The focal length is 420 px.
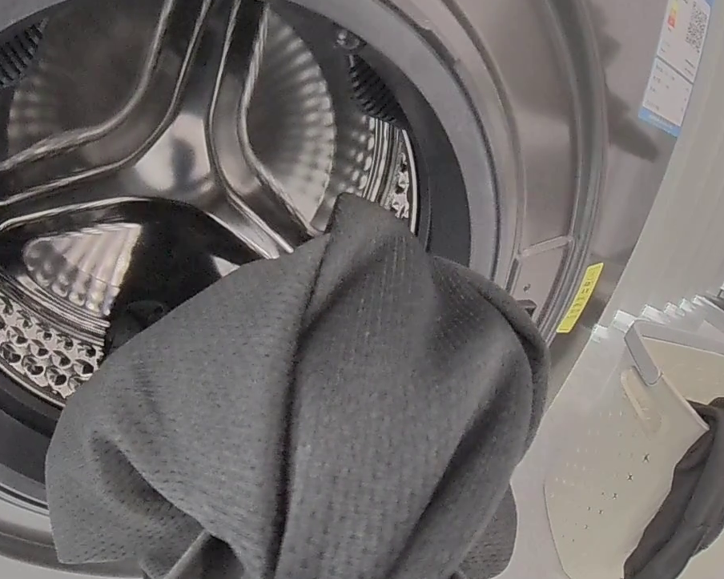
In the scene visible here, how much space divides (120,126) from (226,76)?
0.385 feet

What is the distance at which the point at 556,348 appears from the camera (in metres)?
0.295

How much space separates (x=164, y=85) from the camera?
340 mm

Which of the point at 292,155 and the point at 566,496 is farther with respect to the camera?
the point at 566,496

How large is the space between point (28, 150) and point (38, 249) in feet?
0.384

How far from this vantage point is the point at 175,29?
0.324 metres

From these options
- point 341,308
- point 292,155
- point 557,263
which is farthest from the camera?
point 292,155

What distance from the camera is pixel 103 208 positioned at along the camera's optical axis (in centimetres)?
38.8

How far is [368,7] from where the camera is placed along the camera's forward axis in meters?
0.127

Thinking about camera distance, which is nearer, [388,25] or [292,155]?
[388,25]

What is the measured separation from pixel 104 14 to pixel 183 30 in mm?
81

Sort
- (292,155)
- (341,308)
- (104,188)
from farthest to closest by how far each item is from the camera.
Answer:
(292,155)
(104,188)
(341,308)

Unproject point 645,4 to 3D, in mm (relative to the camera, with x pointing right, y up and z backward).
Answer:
(154, 144, -168)

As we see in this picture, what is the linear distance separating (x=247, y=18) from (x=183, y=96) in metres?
0.104

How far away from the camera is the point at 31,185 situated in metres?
0.342

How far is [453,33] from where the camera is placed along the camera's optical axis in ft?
0.489

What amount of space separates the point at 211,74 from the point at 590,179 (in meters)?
0.340

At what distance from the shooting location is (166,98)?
0.345m

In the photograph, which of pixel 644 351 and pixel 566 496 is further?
pixel 566 496

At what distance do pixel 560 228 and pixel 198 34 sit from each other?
35.3cm

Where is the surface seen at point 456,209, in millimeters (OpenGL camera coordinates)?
(48, 40, -209)

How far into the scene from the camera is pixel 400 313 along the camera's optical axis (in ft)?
0.253

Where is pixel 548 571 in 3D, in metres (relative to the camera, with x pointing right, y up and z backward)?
(0.304, -0.446, -0.573)
